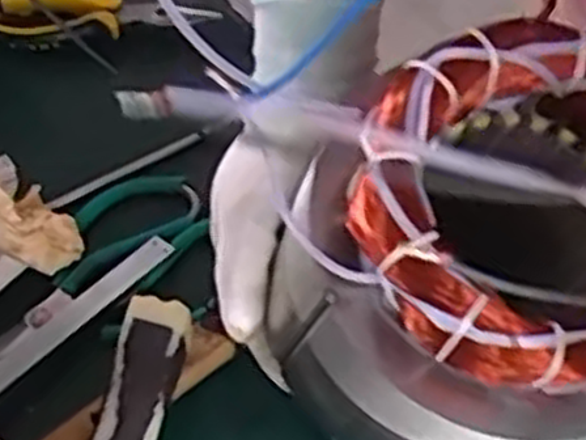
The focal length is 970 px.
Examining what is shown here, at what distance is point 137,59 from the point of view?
665mm

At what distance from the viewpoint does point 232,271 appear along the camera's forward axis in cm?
42.1

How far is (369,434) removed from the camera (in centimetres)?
39.7

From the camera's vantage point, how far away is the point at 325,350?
38.4 cm

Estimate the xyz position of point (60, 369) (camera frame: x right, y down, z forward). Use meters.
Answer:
(-0.122, 0.078, 0.491)

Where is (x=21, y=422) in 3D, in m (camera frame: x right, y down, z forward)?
(-0.140, 0.104, 0.480)

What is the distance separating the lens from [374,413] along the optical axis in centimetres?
37.4

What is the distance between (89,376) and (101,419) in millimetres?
73

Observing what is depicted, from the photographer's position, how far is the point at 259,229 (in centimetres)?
41.2

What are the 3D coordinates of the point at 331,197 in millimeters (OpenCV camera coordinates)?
(14, -8, 374)

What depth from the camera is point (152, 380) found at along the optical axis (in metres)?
0.44

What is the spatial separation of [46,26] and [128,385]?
30.1 cm

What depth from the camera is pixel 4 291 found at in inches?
20.34

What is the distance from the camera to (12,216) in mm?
521
